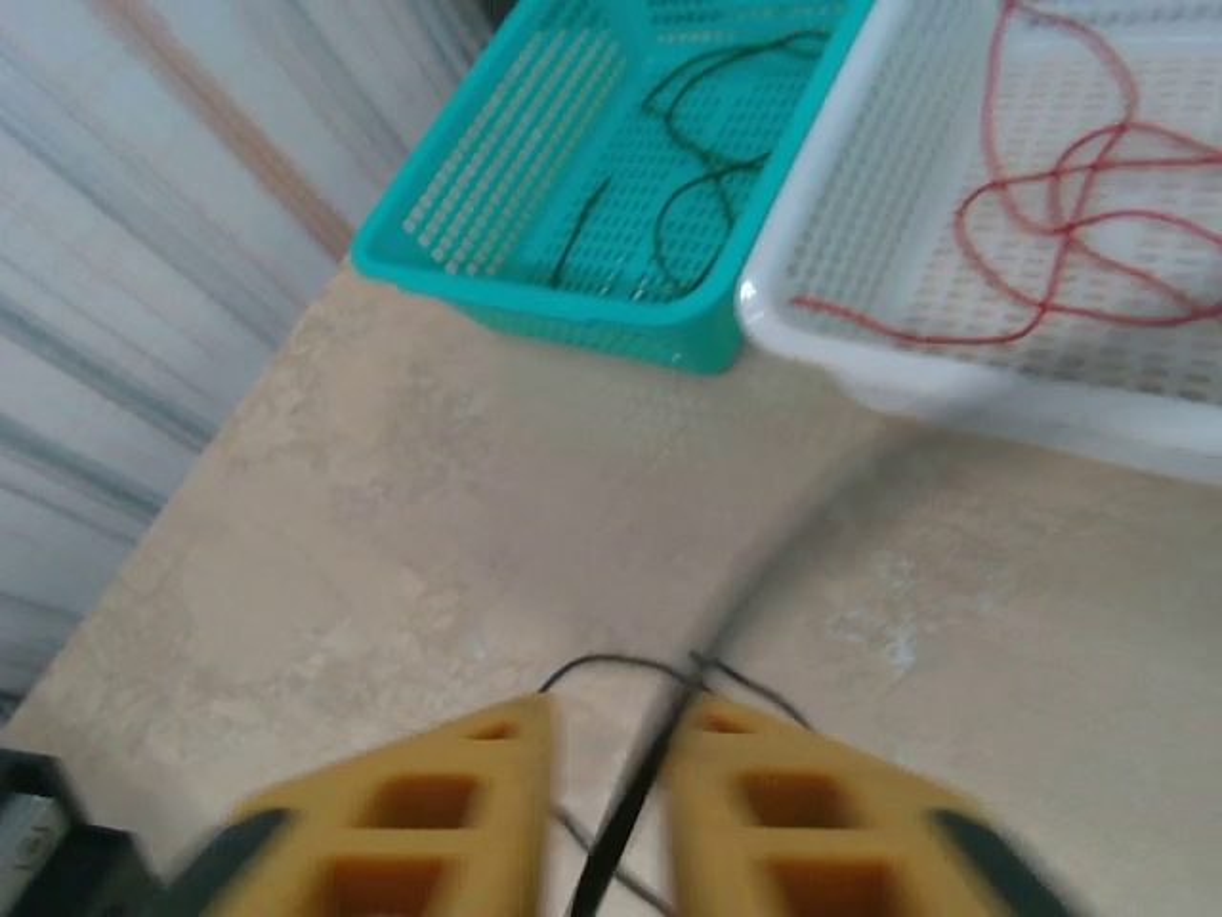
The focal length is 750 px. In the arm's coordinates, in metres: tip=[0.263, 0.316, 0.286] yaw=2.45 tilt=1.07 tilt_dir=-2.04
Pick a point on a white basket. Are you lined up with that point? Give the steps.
White basket: at (860, 237)
Where the gripper would land if lowered straight down: (859, 866)
Gap right in the image ≈ 0.054 m
Gap up in the image ≈ 0.282 m
Image right, in the arm's axes = (cos(yaw), sin(yaw)) = (cos(2.45), sin(2.45)) = (-0.770, 0.638)
Image up, in the arm's axes = (-sin(yaw), cos(yaw)) = (-0.638, -0.770)
Move = gap right × image right + gap up × image up = 0.054 × (-0.770, 0.638) + 0.282 × (-0.638, -0.770) = (-0.221, -0.183) m
Target = tip + move = (0.263, 0.316) + (-0.221, -0.183) = (0.042, 0.133) m
Distance to move = √((-0.221)² + (-0.183)²) = 0.287 m
Lined up (within 0.02 m)? 0.287 ≥ 0.02, so no
